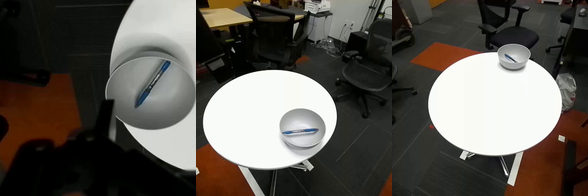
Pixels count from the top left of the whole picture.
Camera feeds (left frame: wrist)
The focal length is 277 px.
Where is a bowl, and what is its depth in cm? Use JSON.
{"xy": [159, 123], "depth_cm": 56.7}
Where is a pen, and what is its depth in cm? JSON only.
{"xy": [152, 84], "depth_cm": 56.2}
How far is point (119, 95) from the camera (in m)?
0.565
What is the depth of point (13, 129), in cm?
169.0
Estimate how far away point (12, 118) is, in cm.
163.5
